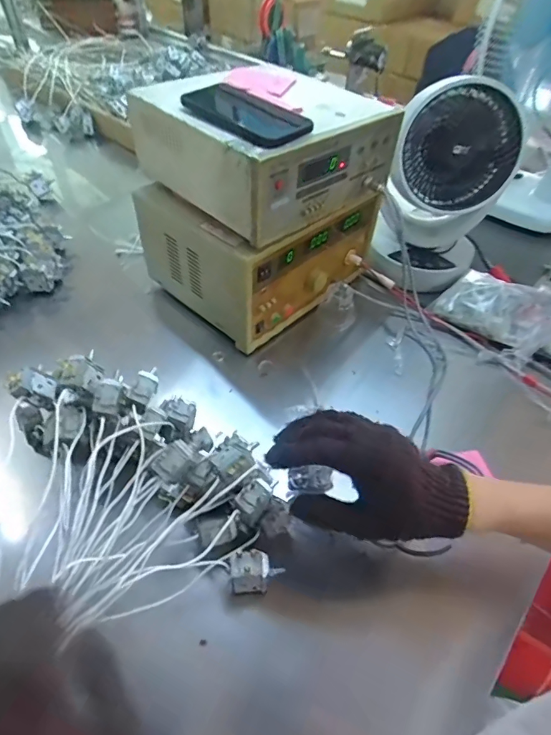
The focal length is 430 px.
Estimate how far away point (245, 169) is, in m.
0.539
